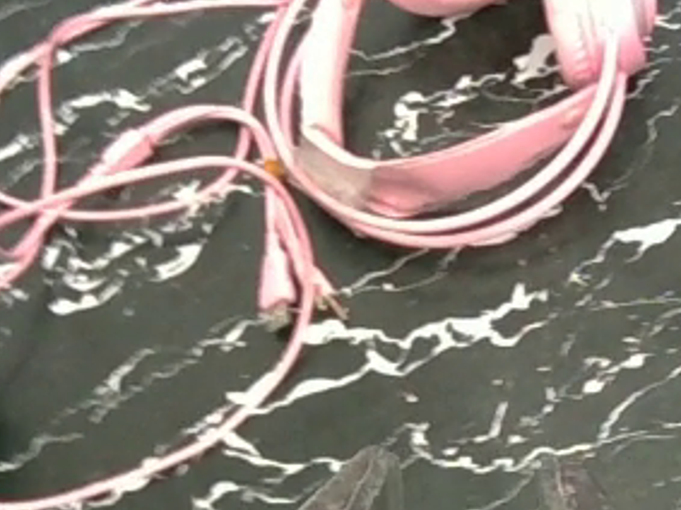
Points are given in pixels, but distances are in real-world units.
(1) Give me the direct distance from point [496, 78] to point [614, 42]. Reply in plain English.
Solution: I get 9.7 cm.
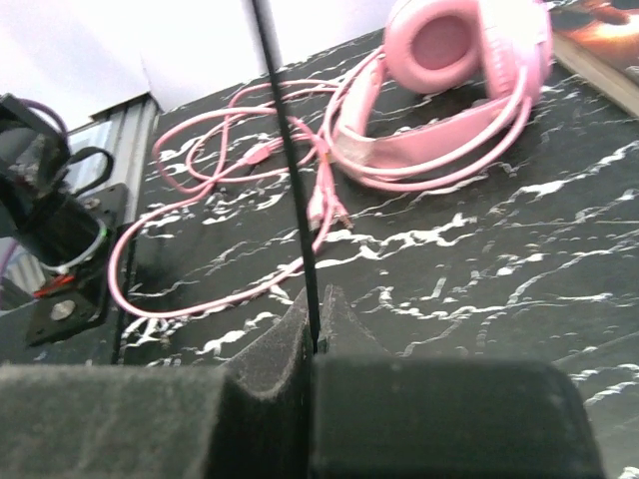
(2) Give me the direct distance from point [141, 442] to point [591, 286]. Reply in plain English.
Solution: I get 28.5 cm.
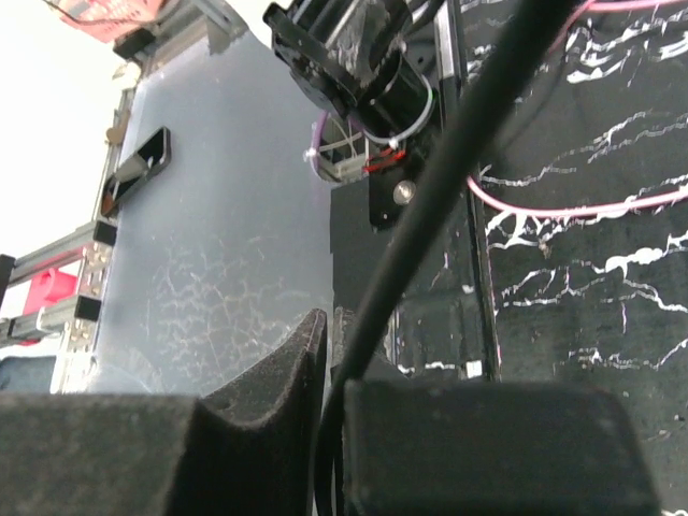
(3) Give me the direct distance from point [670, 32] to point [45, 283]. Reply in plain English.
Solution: I get 79.9 cm.
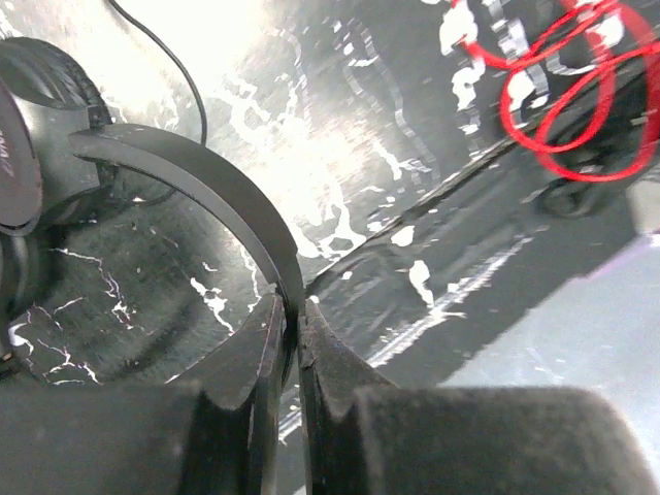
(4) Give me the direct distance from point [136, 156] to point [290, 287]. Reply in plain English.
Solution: I get 5.8 cm.
